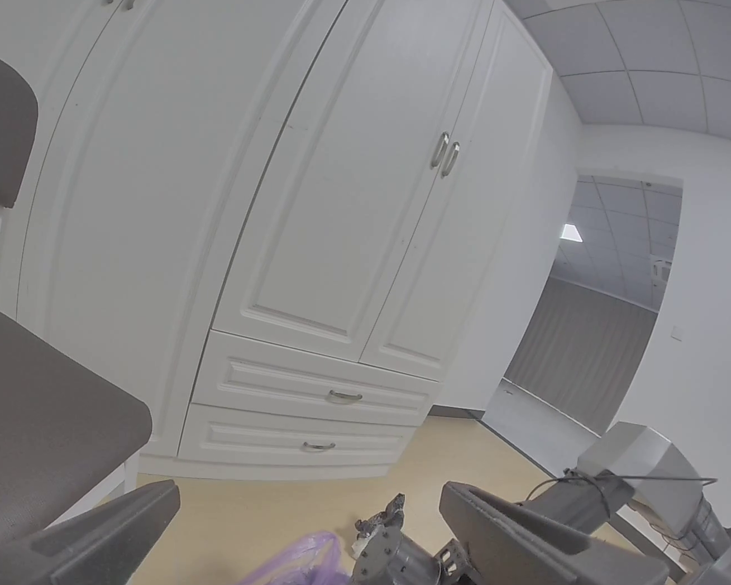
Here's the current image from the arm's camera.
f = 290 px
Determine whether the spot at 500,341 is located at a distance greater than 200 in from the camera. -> no
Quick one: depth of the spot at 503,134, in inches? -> The depth is 34.0 in.
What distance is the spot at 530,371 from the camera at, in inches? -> Looks like 218.2 in.
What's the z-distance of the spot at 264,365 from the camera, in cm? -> Around 61.7 cm.
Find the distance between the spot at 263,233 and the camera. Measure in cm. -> That's 55.7 cm.
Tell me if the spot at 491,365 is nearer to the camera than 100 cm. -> no
